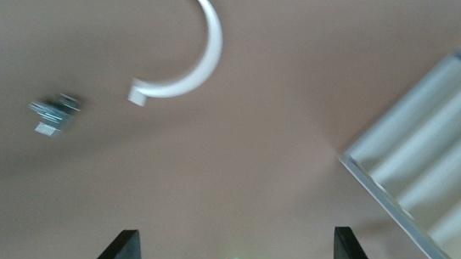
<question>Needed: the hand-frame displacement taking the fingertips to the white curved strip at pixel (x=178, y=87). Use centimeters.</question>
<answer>10.5 cm left, 7.0 cm up and 31.0 cm forward</answer>
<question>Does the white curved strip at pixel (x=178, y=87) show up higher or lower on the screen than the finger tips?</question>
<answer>higher</answer>
